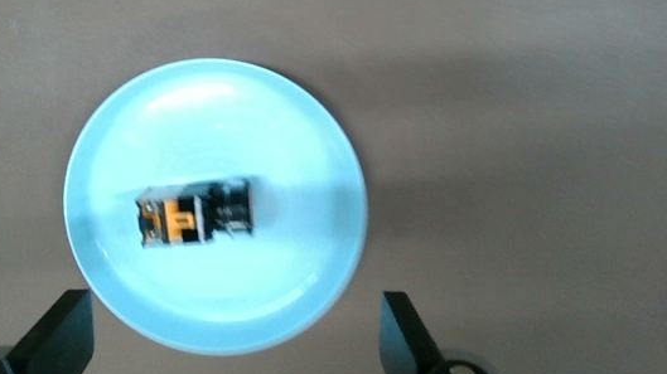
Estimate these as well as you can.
The light blue plate @ (226, 110) measures 187 mm across.
Relative to the camera, the orange switch @ (196, 214) sits at a depth of 281 mm.
